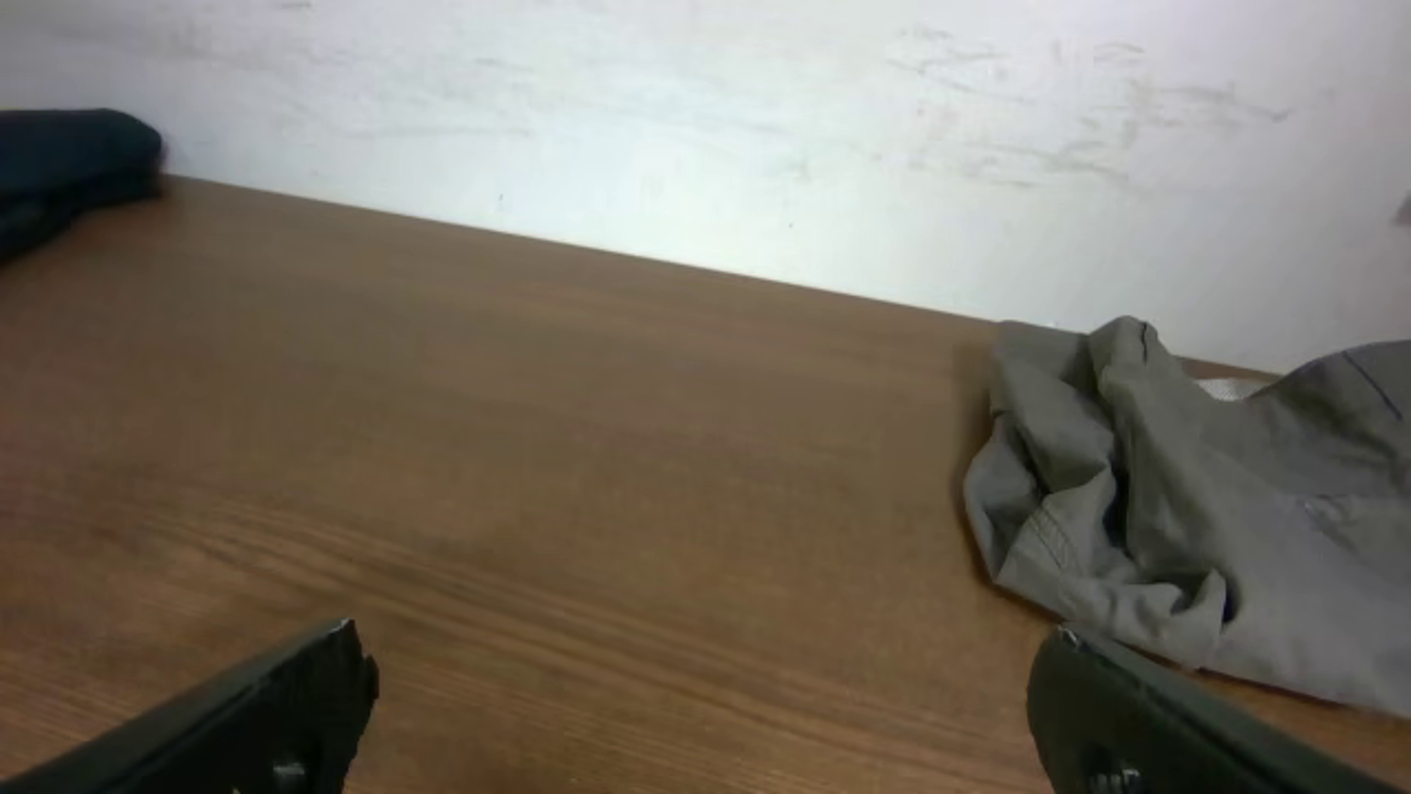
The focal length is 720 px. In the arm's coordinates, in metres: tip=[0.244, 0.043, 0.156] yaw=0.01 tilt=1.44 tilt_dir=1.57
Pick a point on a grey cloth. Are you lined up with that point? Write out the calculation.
Grey cloth: pixel (1193, 517)
Spot straight below the gripper: below the picture
Offset right in the picture ~ 0.222 m
Offset up in the picture ~ 0.171 m
Picture right, in the arm's axes = (cos(yaw), sin(yaw)) = (cos(0.01), sin(0.01)) = (1.000, 0.010)
Picture up, in the arm's axes = (-sin(yaw), cos(yaw)) = (-0.010, 1.000)
Move = offset right * picture right + offset up * picture up = 0.222 * (1.000, 0.010) + 0.171 * (-0.010, 1.000) = (0.220, 0.173) m
Goal = tip + move = (0.244, 0.043) + (0.220, 0.173) = (0.464, 0.216) m
Distance to move = sqrt(0.220**2 + 0.173**2) = 0.280 m
Lined up (within 0.02 m)? 0.280 >= 0.02, so no
